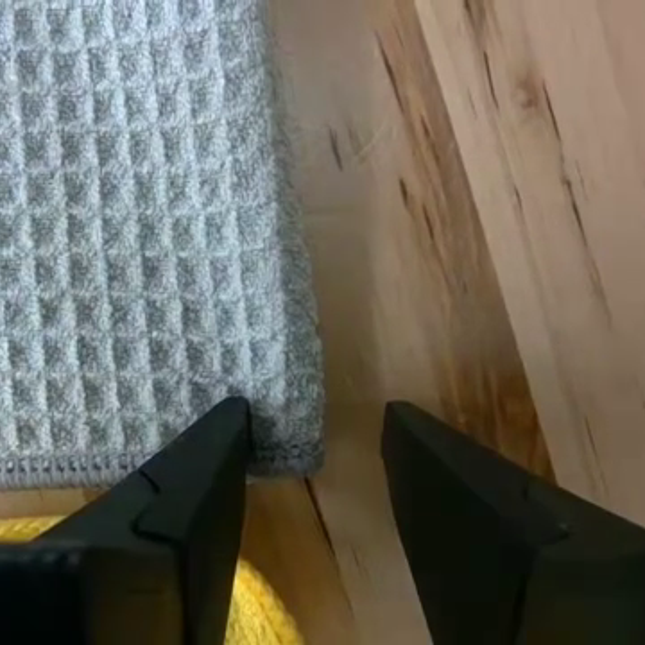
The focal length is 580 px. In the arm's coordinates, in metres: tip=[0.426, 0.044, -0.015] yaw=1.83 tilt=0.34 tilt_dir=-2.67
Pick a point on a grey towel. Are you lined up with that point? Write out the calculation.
Grey towel: at (4, 266)
Going straight down, the gripper lands at: (326, 428)
Error right in the image: about -0.055 m
Error up in the image: about 0.030 m
Image right, in the arm's axes = (cos(yaw), sin(yaw)) = (cos(1.83), sin(1.83)) = (-0.256, 0.967)
Image up, in the arm's axes = (-sin(yaw), cos(yaw)) = (-0.967, -0.256)
Move = error right * image right + error up * image up = -0.055 * (-0.256, 0.967) + 0.030 * (-0.967, -0.256) = (-0.015, -0.061) m
Target = tip + move = (0.426, 0.044) + (-0.015, -0.061) = (0.411, -0.017) m
Length of the move = sqrt((-0.015)^2 + (-0.061)^2) = 0.063 m
Lined up (within 0.02 m)? 0.063 >= 0.02, so no
